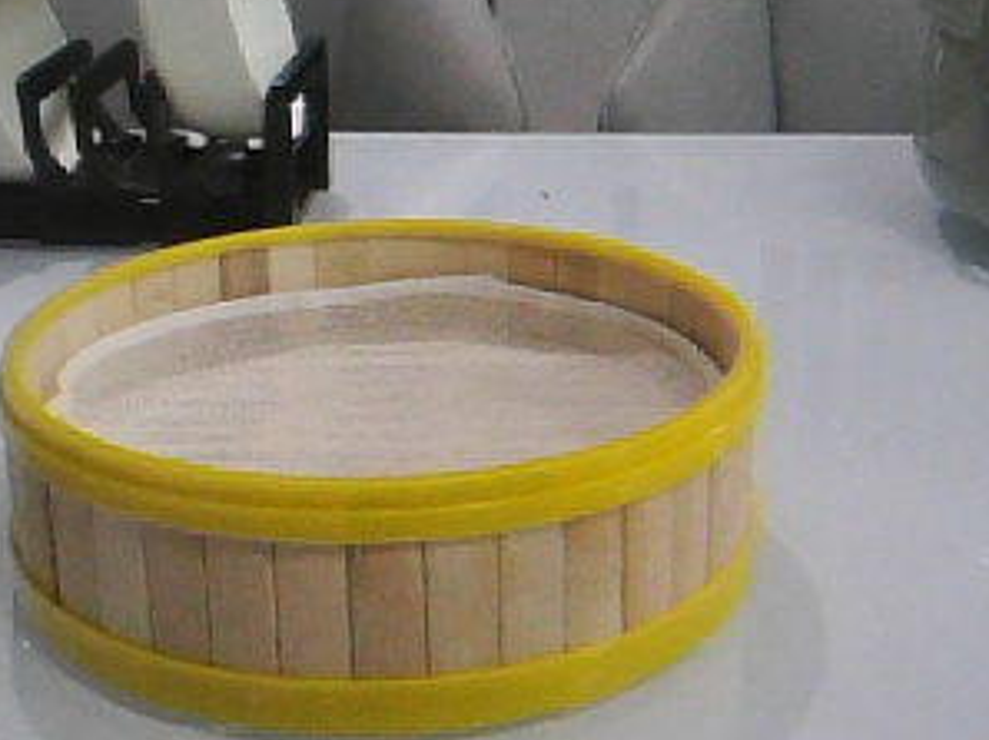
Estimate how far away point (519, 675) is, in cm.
40.1
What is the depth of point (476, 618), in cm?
39.4
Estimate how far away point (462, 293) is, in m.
0.577
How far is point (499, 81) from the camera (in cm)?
99.3
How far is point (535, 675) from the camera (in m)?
0.402
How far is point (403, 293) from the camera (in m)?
0.579
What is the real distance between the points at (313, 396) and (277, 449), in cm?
4.4
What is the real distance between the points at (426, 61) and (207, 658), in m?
0.680
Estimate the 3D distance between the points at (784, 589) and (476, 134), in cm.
57.0
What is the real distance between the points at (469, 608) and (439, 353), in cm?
18.7
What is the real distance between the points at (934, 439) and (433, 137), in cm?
50.8
